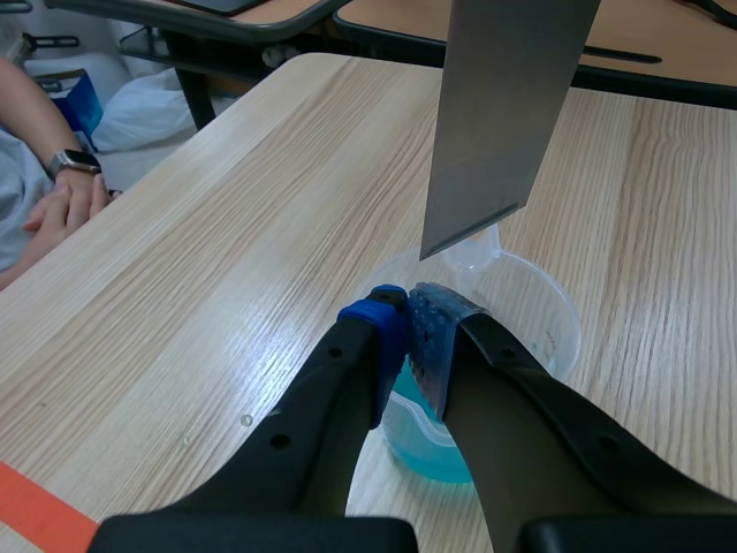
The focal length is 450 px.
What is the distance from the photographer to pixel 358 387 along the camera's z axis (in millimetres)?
93

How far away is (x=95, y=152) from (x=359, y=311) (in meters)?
2.265

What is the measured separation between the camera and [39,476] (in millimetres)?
241

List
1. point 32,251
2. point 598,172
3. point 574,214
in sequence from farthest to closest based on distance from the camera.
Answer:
point 32,251
point 598,172
point 574,214

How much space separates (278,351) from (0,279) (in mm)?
406

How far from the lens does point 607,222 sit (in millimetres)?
343

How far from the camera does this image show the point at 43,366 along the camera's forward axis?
286 millimetres

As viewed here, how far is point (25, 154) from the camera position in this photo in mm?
624

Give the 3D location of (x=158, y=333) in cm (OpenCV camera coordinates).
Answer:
(-14.2, 3.2, 29.9)

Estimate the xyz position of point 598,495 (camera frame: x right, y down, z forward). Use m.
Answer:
(0.031, 0.029, 0.061)

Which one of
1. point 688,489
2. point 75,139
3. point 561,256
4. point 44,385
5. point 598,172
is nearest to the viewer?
point 688,489

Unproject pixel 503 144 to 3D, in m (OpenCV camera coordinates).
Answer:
(0.036, -0.038, 0.122)

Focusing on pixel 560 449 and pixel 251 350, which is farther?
pixel 251 350

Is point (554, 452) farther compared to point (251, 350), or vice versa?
point (251, 350)

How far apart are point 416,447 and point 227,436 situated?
0.114 meters

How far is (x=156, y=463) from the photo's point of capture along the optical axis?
0.793ft

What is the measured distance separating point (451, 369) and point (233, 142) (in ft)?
1.342

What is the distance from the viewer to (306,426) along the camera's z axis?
71 mm

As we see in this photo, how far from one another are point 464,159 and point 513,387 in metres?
0.060

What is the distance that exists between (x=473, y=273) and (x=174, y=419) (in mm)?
187

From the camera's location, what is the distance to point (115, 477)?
0.781ft

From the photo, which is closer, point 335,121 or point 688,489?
point 688,489

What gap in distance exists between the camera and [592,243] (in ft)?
1.080
